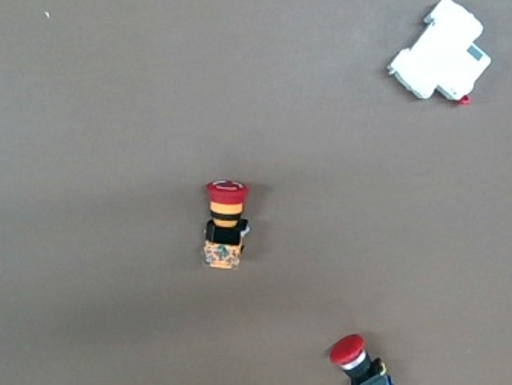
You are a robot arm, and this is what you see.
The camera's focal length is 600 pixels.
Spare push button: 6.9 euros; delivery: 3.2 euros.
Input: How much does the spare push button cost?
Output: The spare push button costs 6.9 euros.
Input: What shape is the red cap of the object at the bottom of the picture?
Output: Round, like a mushroom
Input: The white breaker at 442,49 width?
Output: 3.2 inches
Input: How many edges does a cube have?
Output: Twelve edges
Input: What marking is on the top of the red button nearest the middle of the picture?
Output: It has pale curved markings on its red top.
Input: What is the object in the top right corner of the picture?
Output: A white circuit breaker
